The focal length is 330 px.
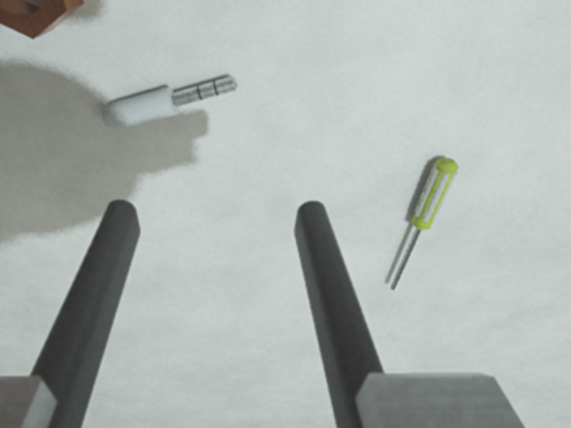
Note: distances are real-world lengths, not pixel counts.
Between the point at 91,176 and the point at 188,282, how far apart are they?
0.342 feet

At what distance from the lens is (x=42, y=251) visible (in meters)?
0.200

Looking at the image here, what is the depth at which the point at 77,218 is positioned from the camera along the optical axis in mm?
185

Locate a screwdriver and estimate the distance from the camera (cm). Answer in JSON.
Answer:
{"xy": [429, 205], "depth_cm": 19.8}

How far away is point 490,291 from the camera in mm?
280

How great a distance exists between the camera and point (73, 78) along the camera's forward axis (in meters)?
0.131

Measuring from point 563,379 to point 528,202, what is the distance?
0.910 ft

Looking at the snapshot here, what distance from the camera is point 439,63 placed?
0.153 meters

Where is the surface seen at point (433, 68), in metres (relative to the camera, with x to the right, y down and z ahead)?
(0.064, -0.066, 0.154)

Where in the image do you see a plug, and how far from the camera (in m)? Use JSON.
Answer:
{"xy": [162, 103], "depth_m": 0.133}

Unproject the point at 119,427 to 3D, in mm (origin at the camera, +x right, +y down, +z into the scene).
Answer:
(-210, 260, 410)

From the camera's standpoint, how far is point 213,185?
7.16 inches

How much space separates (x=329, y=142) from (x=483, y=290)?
183 mm

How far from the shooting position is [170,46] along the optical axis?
0.423 ft

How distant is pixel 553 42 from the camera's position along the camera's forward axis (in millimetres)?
154
